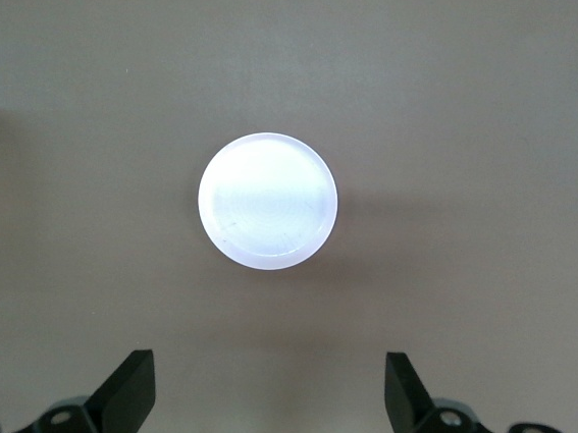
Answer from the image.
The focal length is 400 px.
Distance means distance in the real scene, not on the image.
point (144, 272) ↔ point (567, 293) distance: 61.0 cm
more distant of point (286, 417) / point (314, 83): Point (286, 417)
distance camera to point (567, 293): 55.1 cm
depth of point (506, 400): 58.8 cm
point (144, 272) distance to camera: 57.2 cm
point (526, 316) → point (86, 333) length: 65.3 cm
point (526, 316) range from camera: 56.0 cm
